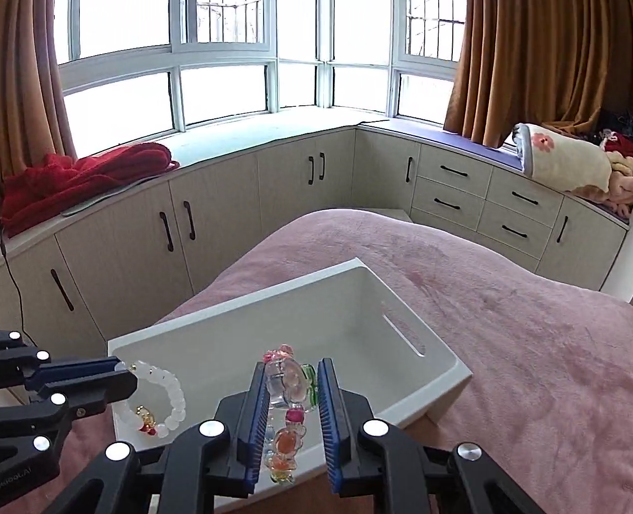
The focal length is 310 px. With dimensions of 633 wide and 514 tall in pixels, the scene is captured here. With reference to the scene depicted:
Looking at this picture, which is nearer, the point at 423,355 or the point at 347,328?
the point at 423,355

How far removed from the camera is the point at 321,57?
196.7 cm

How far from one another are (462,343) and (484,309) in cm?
8.3

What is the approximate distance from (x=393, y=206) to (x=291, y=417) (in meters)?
1.566

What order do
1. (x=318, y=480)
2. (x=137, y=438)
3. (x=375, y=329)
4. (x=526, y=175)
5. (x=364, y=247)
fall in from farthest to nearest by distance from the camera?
1. (x=526, y=175)
2. (x=364, y=247)
3. (x=375, y=329)
4. (x=318, y=480)
5. (x=137, y=438)

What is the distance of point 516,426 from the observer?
26.1 centimetres

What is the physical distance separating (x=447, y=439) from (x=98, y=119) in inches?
61.86

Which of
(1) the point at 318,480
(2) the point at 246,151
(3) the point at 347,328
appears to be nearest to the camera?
(1) the point at 318,480

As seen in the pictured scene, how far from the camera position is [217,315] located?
0.280m

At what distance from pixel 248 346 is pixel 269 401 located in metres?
0.231

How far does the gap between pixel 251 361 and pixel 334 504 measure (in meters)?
0.185

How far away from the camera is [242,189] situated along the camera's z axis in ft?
3.385

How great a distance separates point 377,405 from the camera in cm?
30.4

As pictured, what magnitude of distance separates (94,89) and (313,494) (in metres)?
1.541

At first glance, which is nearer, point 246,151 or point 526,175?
point 246,151

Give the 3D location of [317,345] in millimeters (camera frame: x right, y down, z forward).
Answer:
(2, 110, 374)

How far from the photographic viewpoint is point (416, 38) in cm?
162.4

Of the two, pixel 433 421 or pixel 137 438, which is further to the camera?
pixel 433 421

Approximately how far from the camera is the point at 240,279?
47.9 cm

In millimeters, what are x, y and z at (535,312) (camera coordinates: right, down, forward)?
(350, 76, 394)

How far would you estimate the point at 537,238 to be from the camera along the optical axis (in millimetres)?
1152

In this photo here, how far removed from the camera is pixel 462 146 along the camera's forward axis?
4.272ft

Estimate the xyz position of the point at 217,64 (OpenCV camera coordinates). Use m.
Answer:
(-0.505, -1.056, 1.364)
